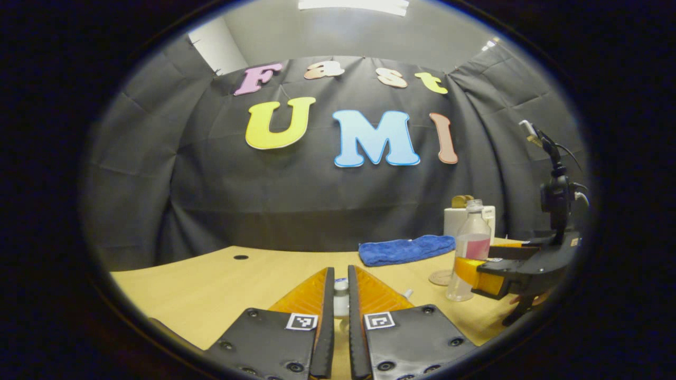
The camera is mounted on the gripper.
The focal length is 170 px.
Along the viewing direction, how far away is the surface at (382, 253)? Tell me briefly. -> Maybe 51.2cm.
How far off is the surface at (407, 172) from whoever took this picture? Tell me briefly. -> Maybe 70.5cm.
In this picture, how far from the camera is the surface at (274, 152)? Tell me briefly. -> Approximately 70.8cm.
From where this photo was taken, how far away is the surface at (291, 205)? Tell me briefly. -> Around 68.0cm.
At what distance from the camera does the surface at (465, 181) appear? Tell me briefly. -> 70.6cm.
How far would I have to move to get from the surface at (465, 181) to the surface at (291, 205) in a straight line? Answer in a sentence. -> I get 87.7cm.
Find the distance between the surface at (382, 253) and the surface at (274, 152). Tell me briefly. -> Roughly 65.1cm in a straight line.
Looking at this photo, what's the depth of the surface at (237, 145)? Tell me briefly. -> Looks like 69.7cm.
